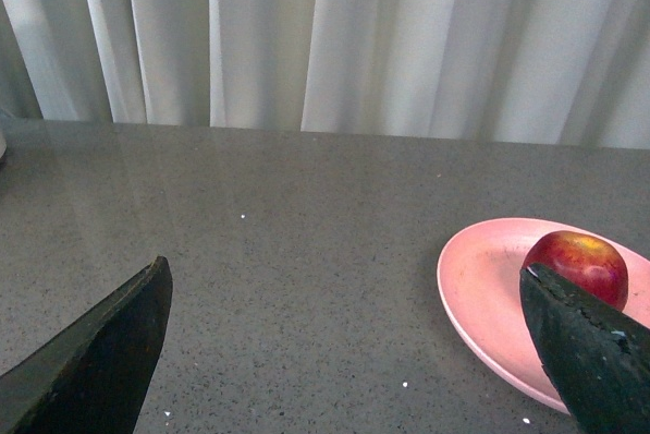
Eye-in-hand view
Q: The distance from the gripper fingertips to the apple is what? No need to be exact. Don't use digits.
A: thirty-four centimetres
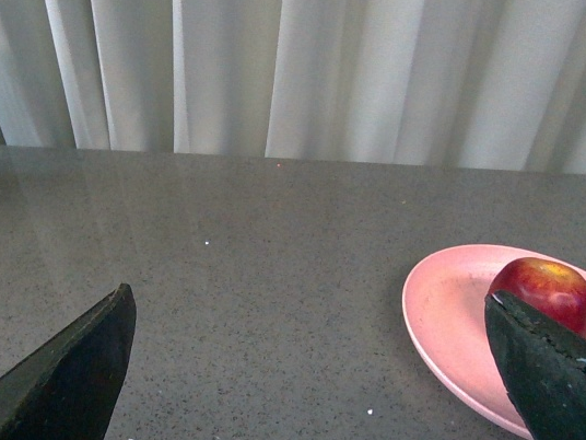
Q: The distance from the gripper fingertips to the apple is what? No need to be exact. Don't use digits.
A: thirty-four centimetres
